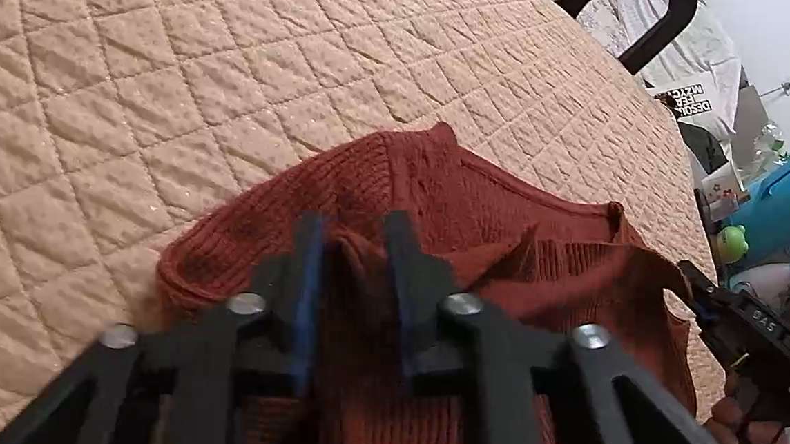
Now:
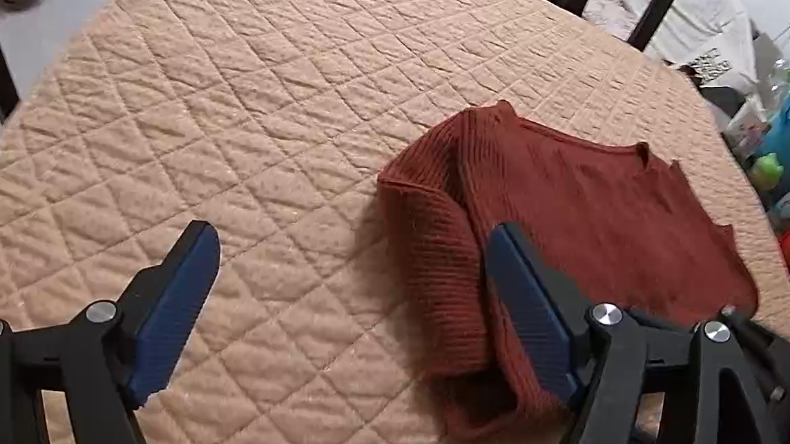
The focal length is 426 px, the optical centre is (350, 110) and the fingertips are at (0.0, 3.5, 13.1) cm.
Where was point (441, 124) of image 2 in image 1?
[328, 153]
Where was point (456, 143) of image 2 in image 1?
[342, 194]
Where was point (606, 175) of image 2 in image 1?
[562, 248]
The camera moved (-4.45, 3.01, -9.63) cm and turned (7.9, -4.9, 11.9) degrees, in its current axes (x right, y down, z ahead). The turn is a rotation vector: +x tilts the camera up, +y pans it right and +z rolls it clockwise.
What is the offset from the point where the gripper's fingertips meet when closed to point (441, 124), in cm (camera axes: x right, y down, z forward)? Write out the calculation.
Same point in image 1: (328, 153)
Lens distortion: small
Corrected for the turn = (328, 153) rotated by (-7.9, 4.9, -11.9) degrees = (380, 213)
Shift in y = 213 − 124 = 89 px
Pixels from centre = 213 − 110 = 103 px
Depth = (focal length × move down − pixels from centre × move ahead) / shift = (426 × 3.01 − 103 × (-9.63)) / 89 = (1282.26 − (-991.89)) / 89 = 2274.15 / 89 = 25.6 cm
Right of the camera ≈ 5.6 cm
Down from the camera ≈ 0.8 cm
From the fingertips = (right, down, depth) − fingertips = (5.6, 0.8, 25.6) − (0.0, 3.5, 13.1) = (5.6, -2.7, 12.5) cm
If I closed now, would that point be between the fingertips? no
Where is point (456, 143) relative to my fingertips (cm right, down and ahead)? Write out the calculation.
Same point in image 1: (342, 194)
Lens distortion: small
Corrected for the turn = (342, 194) rotated by (-7.9, 4.9, -11.9) degrees = (403, 253)
Shift in y = 253 − 143 = 110 px
Pixels from centre = 253 − 110 = 143 px
Depth = (focal length × move down − pixels from centre × move ahead) / shift = (426 × 3.01 − 143 × (-9.63)) / 110 = (1282.26 − (-1377.09)) / 110 = 2659.35 / 110 = 24.2 cm
Right of the camera ≈ 6.2 cm
Down from the camera ≈ 1.9 cm
From the fingertips = (right, down, depth) − fingertips = (6.2, 1.9, 24.2) − (0.0, 3.5, 13.1) = (6.2, -1.6, 11.1) cm
If I closed now, would that point be between the fingertips? no
